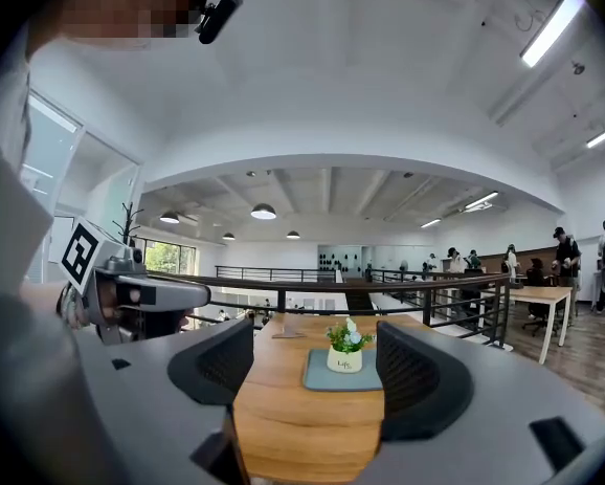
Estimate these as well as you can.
Operator: Locate the potted flower with one point.
Robot: (343,348)
